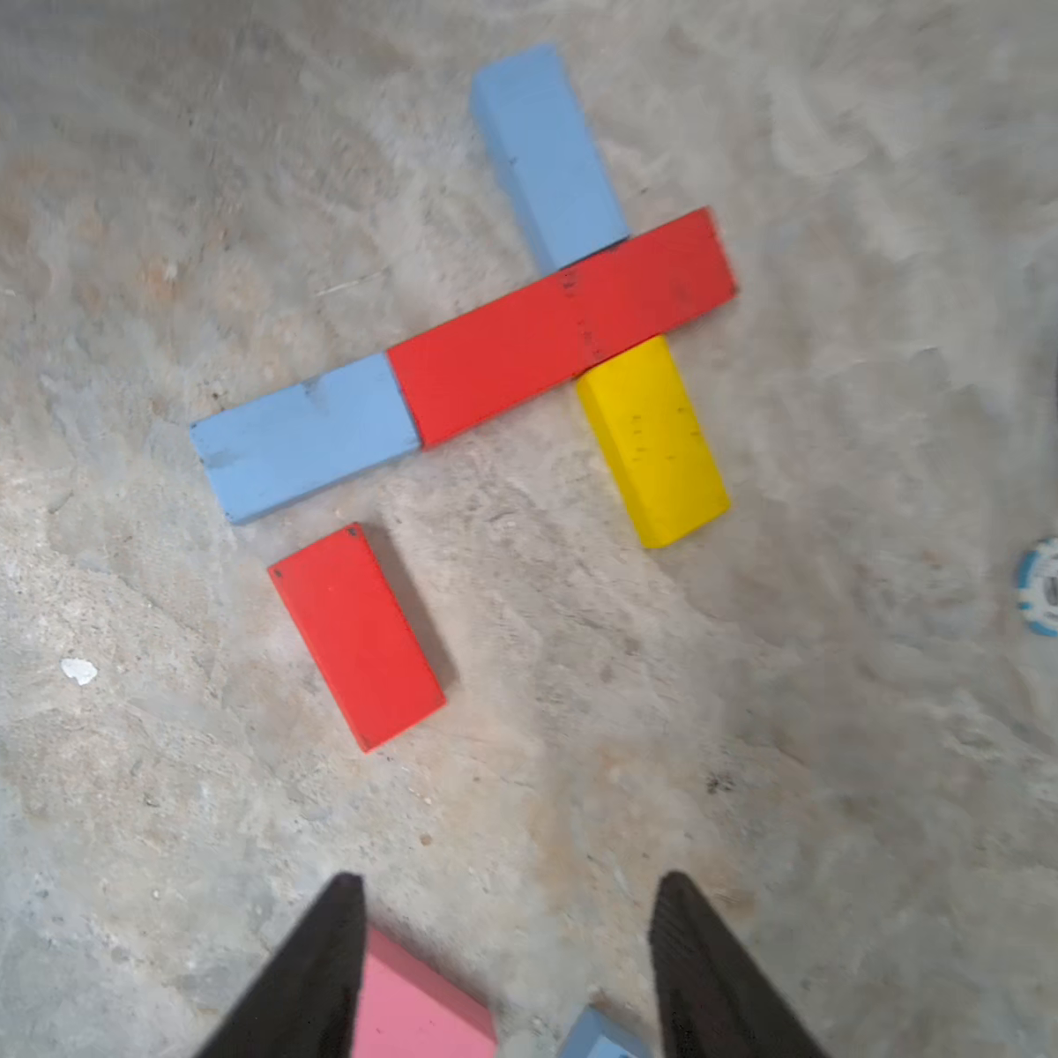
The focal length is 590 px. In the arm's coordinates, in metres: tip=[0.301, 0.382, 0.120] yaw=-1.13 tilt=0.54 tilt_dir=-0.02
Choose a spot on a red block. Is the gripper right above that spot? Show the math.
Red block: pixel (331, 582)
Where the gripper would land: (423, 724)
Error right in the picture ≈ -0.030 m
Error up in the picture ≈ 0.044 m
Picture right, in the arm's axes = (cos(yaw), sin(yaw)) = (cos(-1.13), sin(-1.13)) = (0.427, -0.904)
Picture up, in the arm's axes = (-sin(yaw), cos(yaw)) = (0.904, 0.427)
Move = error right × picture right + error up × picture up = -0.030 × (0.427, -0.904) + 0.044 × (0.904, 0.427) = (0.027, 0.046) m
New position = tip + move = (0.301, 0.382) + (0.027, 0.046) = (0.328, 0.428) m
Distance to move = √(0.027² + 0.046²) = 0.053 m
Lined up (within 0.02 m)? 0.053 ≥ 0.02, so no
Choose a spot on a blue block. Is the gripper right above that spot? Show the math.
Blue block: pixel (525, 104)
Where the gripper would land: (423, 724)
Error right in the picture ≈ 0.027 m
Error up in the picture ≈ 0.185 m
Picture right, in the arm's axes = (cos(yaw), sin(yaw)) = (cos(-1.13), sin(-1.13)) = (0.427, -0.904)
Picture up, in the arm's axes = (-sin(yaw), cos(yaw)) = (0.904, 0.427)
Move = error right × picture right + error up × picture up = 0.027 × (0.427, -0.904) + 0.185 × (0.904, 0.427) = (0.179, 0.055) m
New position = tip + move = (0.301, 0.382) + (0.179, 0.055) = (0.480, 0.437) m
Distance to move = √(0.179² + 0.055²) = 0.187 m
Lined up (within 0.02 m)? 0.187 ≥ 0.02, so no
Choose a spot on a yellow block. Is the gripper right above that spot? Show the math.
Yellow block: pixel (630, 391)
Where the gripper would land: (423, 724)
Error right in the picture ≈ 0.065 m
Error up in the picture ≈ 0.104 m
Picture right, in the arm's axes = (cos(yaw), sin(yaw)) = (cos(-1.13), sin(-1.13)) = (0.427, -0.904)
Picture up, in the arm's axes = (-sin(yaw), cos(yaw)) = (0.904, 0.427)
Move = error right × picture right + error up × picture up = 0.065 × (0.427, -0.904) + 0.104 × (0.904, 0.427) = (0.122, -0.014) m
New position = tip + move = (0.301, 0.382) + (0.122, -0.014) = (0.423, 0.368) m
Distance to move = √(0.122² + (-0.014)²) = 0.123 m
Lined up (within 0.02 m)? 0.123 ≥ 0.02, so no
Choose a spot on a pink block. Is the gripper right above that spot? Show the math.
Pink block: pixel (419, 1019)
Where the gripper would land: (423, 724)
Error right in the picture ≈ -0.002 m
Error up in the picture ≈ -0.083 m
Picture right, in the arm's axes = (cos(yaw), sin(yaw)) = (cos(-1.13), sin(-1.13)) = (0.427, -0.904)
Picture up, in the arm's axes = (-sin(yaw), cos(yaw)) = (0.904, 0.427)
Move = error right × picture right + error up × picture up = -0.002 × (0.427, -0.904) + (-0.083) × (0.904, 0.427) = (-0.076, -0.034) m
New position = tip + move = (0.301, 0.382) + (-0.076, -0.034) = (0.225, 0.348) m
Distance to move = √((-0.076)² + (-0.034)²) = 0.083 m
Lined up (within 0.02 m)? 0.083 ≥ 0.02, so no
